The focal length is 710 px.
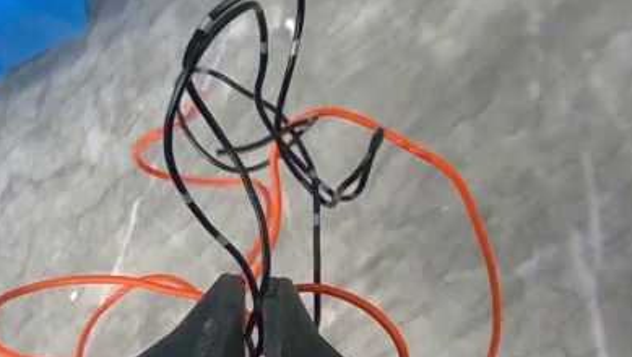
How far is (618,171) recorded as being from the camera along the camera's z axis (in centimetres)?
19.9

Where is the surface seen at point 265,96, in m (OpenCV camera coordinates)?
(-0.018, -0.028, 0.239)

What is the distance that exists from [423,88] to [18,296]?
0.18m

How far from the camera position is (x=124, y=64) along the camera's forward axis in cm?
26.0

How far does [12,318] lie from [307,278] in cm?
12.9

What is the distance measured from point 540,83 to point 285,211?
0.09 meters

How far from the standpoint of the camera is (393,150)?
0.22m

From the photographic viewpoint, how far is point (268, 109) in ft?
0.78

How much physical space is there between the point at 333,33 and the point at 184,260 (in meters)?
0.09

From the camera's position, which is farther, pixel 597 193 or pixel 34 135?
pixel 34 135

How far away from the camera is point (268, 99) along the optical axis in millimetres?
239

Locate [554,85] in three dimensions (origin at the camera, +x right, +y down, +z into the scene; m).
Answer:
(0.068, -0.027, 0.206)

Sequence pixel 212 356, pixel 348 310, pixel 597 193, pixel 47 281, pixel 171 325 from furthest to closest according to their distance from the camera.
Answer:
pixel 47 281, pixel 171 325, pixel 348 310, pixel 597 193, pixel 212 356

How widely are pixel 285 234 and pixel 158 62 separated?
79 mm

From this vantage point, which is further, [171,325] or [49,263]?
[49,263]

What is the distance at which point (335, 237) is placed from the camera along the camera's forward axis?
228 millimetres

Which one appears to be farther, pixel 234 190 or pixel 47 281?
pixel 47 281

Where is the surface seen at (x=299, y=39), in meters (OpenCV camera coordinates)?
(-0.006, -0.046, 0.235)

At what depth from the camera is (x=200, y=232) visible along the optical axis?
0.24m

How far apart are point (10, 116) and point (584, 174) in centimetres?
21.4

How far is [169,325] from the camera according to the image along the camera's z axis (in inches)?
9.79

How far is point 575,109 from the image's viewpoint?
204 mm

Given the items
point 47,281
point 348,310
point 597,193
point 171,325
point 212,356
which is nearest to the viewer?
point 212,356
